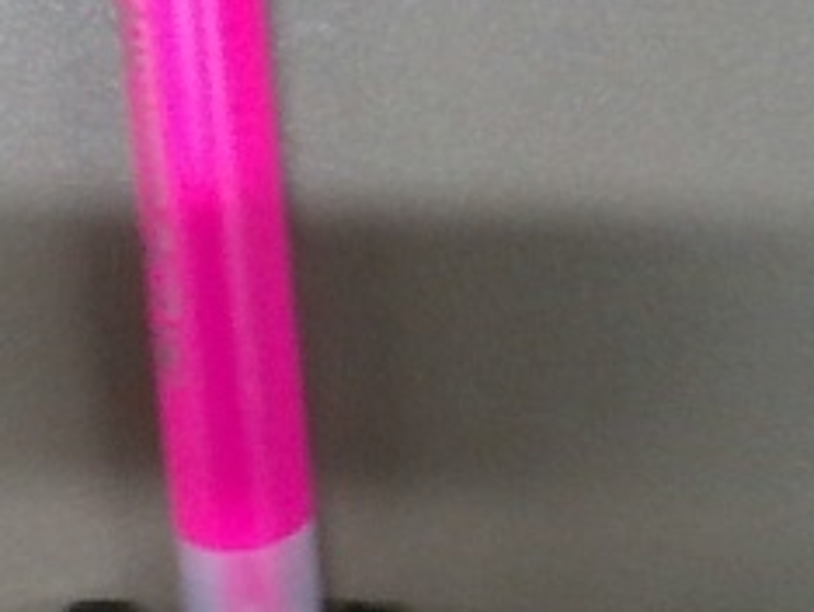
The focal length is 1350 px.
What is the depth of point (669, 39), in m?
0.15
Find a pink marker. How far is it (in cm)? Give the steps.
Location: (210, 234)
Opposite edges: (143, 245), (289, 231)
Size in the image = sqrt((289 - 143)**2 + (245 - 231)**2) = 147 px
Real size ~ 1.5 cm
Distance from the camera = focal length * real size / size in the image = 1350 * 1.5 / 147 = 13.8 cm
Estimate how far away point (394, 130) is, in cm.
15.0
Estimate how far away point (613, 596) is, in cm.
15.7
